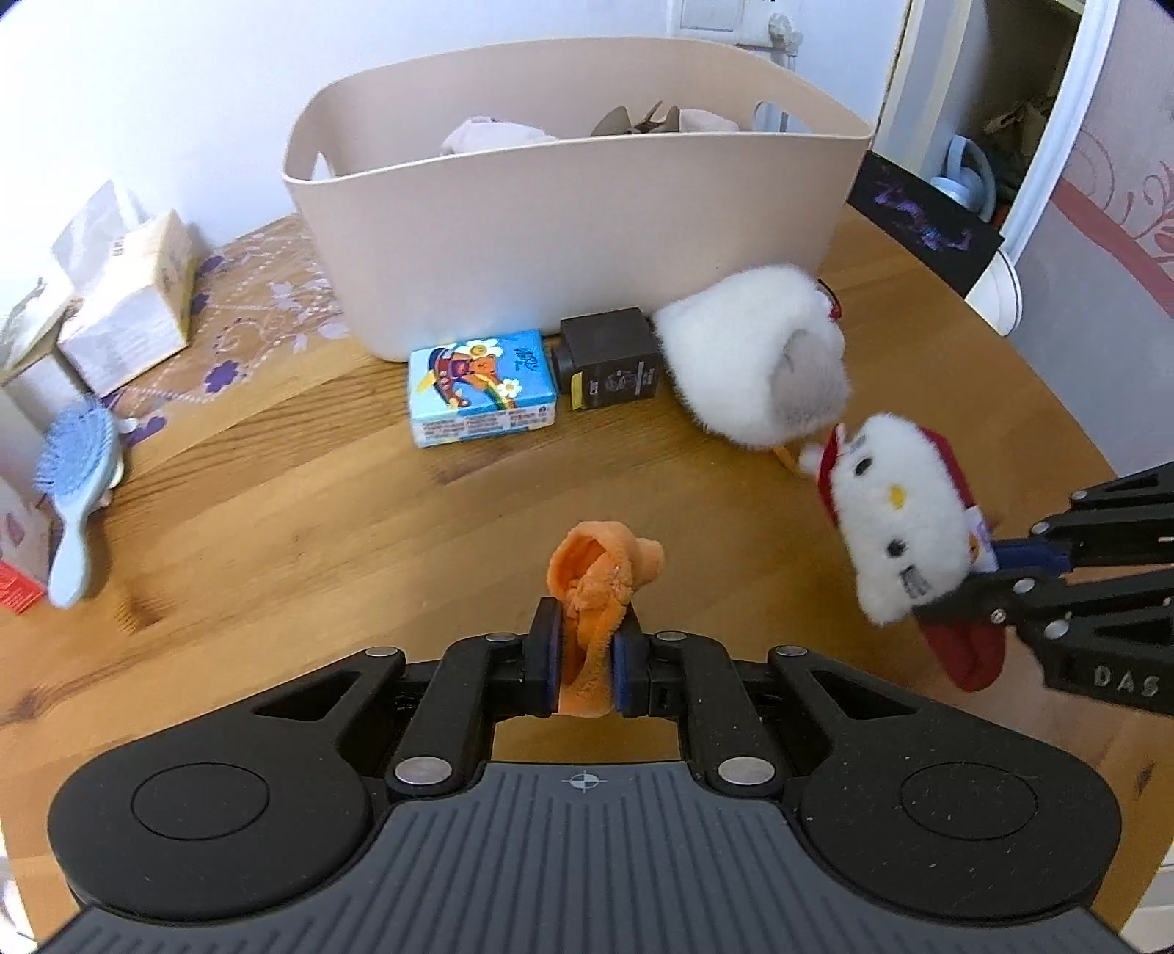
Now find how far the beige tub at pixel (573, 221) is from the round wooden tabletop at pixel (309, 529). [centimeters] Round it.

About 18 cm, straight-line.

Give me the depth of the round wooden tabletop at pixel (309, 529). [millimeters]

Depth: 223 mm.

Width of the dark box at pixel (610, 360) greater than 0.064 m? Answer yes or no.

No

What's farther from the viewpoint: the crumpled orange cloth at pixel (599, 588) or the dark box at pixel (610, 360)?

The dark box is the farther one.

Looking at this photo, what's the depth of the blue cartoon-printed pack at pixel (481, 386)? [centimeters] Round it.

Close to 24 cm.

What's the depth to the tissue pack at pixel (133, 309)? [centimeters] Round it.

Roughly 24 cm from the viewpoint.

